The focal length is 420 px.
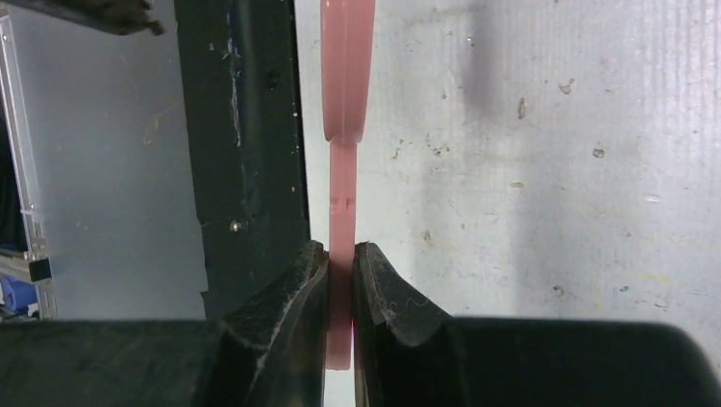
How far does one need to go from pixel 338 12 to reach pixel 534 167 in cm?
17.0

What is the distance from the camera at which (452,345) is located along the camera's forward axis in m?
0.034

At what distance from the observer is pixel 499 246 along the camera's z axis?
24.9 centimetres

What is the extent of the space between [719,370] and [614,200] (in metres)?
0.092

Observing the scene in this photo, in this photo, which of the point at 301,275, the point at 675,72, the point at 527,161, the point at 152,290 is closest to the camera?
the point at 301,275

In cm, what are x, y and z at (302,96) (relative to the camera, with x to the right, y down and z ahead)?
(-4.3, -8.0, 31.0)

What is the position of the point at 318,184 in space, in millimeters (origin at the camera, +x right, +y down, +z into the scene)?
(-32, -14, 314)

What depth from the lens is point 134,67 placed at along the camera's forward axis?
421 millimetres

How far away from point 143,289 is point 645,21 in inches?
20.10

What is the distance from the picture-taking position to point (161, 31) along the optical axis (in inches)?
15.15

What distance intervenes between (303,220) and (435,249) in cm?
11.1

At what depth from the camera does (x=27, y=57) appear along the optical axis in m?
0.556

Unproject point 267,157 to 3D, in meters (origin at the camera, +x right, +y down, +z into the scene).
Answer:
(-0.076, -0.037, 0.338)

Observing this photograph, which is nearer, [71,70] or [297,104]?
[297,104]

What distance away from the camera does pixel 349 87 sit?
106 mm

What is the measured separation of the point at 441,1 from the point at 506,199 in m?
0.122

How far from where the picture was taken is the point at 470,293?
263 mm

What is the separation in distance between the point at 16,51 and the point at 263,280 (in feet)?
1.772

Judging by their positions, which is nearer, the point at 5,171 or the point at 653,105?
the point at 653,105

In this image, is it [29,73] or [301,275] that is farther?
[29,73]

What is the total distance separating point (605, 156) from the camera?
0.701 ft

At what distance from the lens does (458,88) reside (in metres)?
0.248

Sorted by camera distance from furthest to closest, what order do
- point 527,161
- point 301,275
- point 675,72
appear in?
point 527,161
point 675,72
point 301,275
